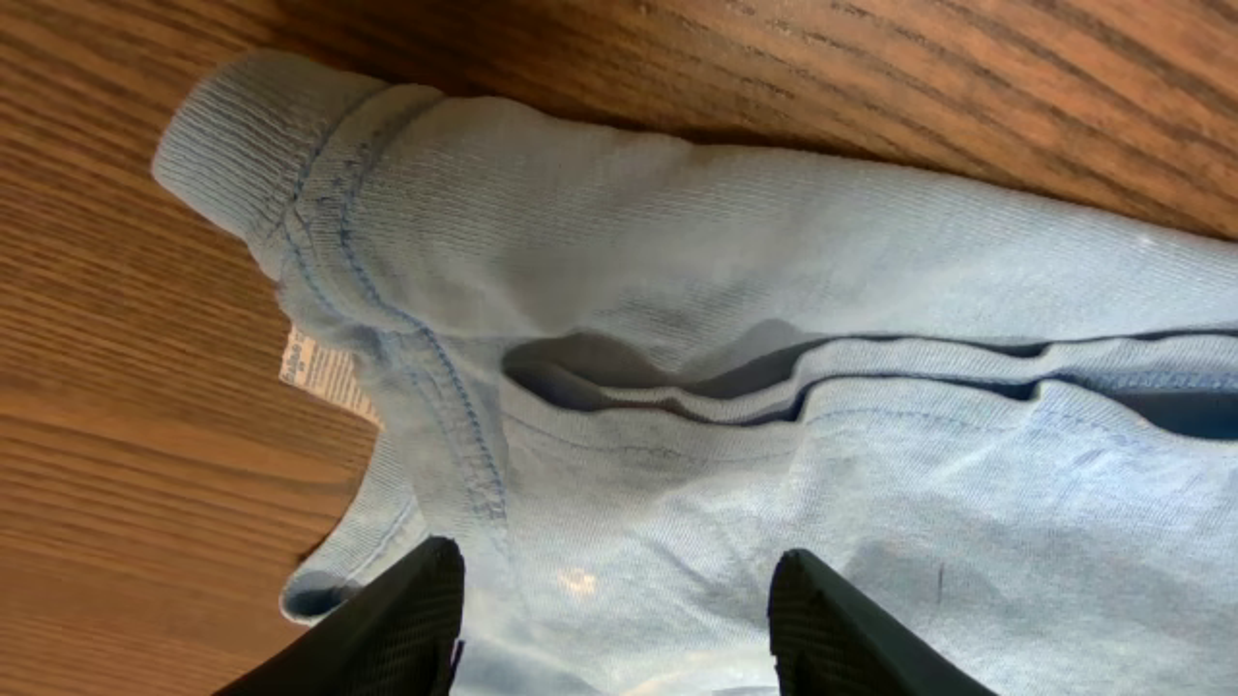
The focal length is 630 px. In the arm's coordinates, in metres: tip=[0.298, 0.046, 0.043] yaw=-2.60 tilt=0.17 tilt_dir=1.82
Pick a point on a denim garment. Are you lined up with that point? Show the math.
Denim garment: pixel (728, 354)
Where the gripper would land: (628, 384)
Offset right in the picture ≈ 0.020 m
Offset up in the picture ≈ 0.008 m
Picture right, in the arm's axes = (cos(yaw), sin(yaw)) = (cos(-2.60), sin(-2.60)) = (-0.857, -0.516)
Picture up, in the arm's axes = (-sin(yaw), cos(yaw)) = (0.516, -0.857)
Move = offset right × picture right + offset up × picture up = 0.020 × (-0.857, -0.516) + 0.008 × (0.516, -0.857) = (-0.013, -0.017) m
Target = tip + move = (0.298, 0.046) + (-0.013, -0.017) = (0.285, 0.029) m
Distance to move = √((-0.013)² + (-0.017)²) = 0.021 m
Lined up (within 0.02 m)? 0.021 ≥ 0.02, so no
